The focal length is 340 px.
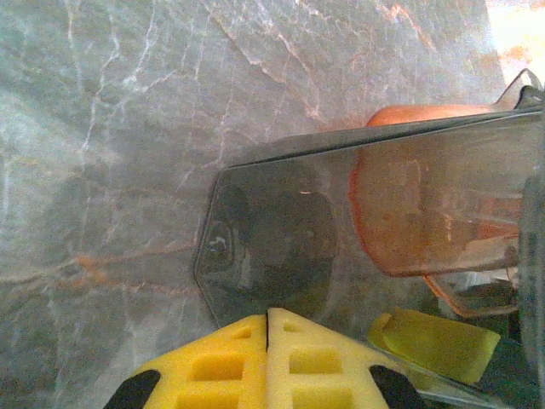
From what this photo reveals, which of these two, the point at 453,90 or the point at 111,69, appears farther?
the point at 453,90

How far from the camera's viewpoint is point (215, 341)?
74mm

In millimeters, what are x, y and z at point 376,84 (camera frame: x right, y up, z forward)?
(72, 80, 220)

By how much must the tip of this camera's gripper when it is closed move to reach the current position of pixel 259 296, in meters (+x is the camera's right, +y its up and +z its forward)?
(-0.005, -0.001, 0.037)

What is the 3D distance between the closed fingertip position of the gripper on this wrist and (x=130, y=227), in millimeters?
51

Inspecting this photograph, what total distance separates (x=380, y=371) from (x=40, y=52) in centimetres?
10.7

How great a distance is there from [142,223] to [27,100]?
4.3 cm

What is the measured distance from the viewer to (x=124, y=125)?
0.324ft

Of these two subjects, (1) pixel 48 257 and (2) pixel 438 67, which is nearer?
(1) pixel 48 257

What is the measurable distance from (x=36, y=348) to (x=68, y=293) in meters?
0.01

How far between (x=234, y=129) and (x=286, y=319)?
0.251 feet

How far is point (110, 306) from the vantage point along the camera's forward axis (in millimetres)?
95

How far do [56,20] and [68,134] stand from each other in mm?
29

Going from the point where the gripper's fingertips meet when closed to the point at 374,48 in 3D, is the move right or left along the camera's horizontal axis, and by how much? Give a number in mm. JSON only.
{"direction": "right", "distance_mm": 69}

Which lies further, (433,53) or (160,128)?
(433,53)

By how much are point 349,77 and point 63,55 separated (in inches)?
6.00

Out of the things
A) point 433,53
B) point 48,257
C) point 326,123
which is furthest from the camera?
point 433,53

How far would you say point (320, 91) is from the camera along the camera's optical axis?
0.567 feet

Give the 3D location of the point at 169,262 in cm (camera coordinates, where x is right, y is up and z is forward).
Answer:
(-3.2, -1.8, 10.9)

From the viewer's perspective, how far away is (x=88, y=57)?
0.09m

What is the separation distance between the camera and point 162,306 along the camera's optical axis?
0.350 feet

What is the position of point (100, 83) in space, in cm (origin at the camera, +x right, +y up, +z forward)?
(-4.7, 3.4, 9.4)

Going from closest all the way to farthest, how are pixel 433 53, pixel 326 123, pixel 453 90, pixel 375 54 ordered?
pixel 326 123, pixel 375 54, pixel 433 53, pixel 453 90

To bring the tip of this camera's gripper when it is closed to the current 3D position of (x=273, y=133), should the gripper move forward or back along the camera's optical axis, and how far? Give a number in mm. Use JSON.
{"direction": "forward", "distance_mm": 53}

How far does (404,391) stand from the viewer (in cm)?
5.5

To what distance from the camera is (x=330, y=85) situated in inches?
7.10

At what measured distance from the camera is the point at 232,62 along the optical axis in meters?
0.13
